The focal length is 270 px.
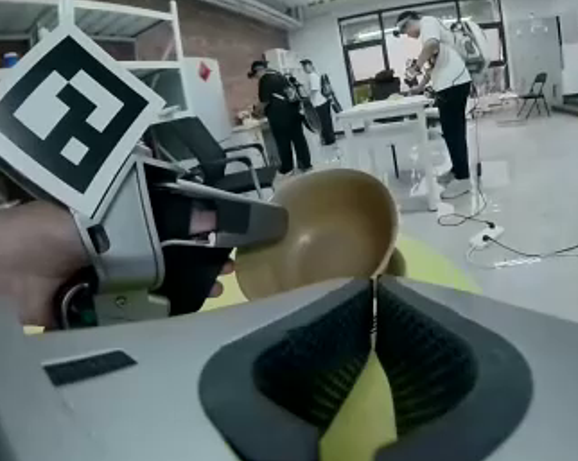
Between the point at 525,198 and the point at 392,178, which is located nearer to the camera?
the point at 525,198

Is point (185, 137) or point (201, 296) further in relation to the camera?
point (185, 137)

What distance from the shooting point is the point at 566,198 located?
125.3 centimetres

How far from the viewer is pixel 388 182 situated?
8.237ft

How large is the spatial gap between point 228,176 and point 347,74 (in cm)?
352.5

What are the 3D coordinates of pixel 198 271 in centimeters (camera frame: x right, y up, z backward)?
(-6.0, -2.8, -19.2)

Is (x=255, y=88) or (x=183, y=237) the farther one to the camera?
(x=255, y=88)

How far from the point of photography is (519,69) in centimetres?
299.7

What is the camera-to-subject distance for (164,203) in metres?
0.15

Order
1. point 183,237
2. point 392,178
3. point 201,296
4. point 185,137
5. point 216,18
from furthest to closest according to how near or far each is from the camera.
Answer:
1. point 216,18
2. point 392,178
3. point 185,137
4. point 201,296
5. point 183,237

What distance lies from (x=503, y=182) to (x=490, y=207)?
0.48 m

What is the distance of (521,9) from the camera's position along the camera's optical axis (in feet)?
8.21

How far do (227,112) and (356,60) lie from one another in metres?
2.88

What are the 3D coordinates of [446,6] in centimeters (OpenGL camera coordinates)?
(259.8, 387.8, -310.9)

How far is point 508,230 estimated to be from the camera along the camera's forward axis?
1.28m

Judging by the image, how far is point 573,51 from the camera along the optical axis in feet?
7.72

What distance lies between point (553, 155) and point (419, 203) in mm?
1647

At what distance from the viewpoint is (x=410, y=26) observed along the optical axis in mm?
1598

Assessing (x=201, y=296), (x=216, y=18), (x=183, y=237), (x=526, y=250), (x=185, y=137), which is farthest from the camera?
(x=216, y=18)

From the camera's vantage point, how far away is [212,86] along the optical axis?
104.77 inches

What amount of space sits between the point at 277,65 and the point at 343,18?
1.55 m

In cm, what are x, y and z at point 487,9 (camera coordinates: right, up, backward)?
(334.6, 377.1, -281.8)

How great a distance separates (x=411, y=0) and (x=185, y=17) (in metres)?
3.82
